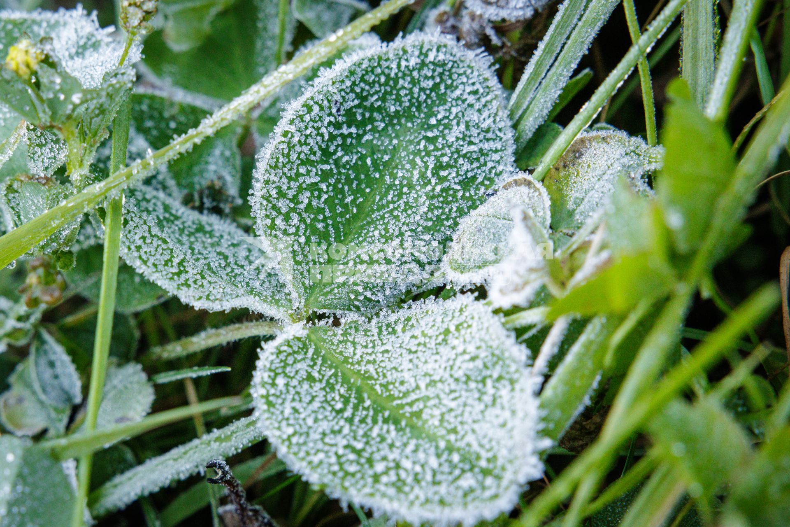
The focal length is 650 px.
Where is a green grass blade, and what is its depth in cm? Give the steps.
Location: (133, 428)
Edge pixels: (44, 447), (248, 399)
Size in pixels = √((248 - 44)² + (447 - 399)²) = 210 px
Physical size ≈ 1.9 cm
Distance = focal length · physical size / size in pixels = 650 · 1.9 / 210 = 5.9 cm
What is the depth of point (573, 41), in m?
0.07
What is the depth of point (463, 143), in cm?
7.1
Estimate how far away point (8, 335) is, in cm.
8.1
